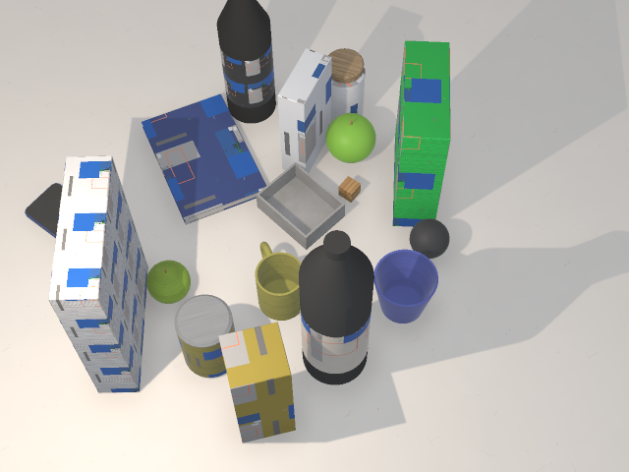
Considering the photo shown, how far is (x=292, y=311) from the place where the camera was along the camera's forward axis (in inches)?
54.03

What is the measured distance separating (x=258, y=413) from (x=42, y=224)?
46.8 centimetres

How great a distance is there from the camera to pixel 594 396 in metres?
1.329

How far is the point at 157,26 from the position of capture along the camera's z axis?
1.659 metres

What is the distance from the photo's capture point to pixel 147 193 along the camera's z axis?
58.89 inches

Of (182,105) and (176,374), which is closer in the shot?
(176,374)

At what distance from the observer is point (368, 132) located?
1.473m

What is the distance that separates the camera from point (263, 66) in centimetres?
145.4

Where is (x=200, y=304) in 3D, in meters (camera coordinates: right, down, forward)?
(-0.145, 0.087, 1.281)

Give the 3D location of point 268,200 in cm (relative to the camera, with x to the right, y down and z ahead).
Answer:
(-6.8, -5.3, 148.4)

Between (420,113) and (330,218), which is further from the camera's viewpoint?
(330,218)

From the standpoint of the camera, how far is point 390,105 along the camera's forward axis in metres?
1.573

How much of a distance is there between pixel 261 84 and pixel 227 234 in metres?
0.230

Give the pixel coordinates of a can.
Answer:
[203,332]

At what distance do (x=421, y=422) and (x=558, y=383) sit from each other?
0.195 metres

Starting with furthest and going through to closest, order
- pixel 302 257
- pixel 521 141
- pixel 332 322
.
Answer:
pixel 521 141
pixel 302 257
pixel 332 322

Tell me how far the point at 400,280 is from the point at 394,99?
0.329 meters

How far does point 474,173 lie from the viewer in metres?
1.508
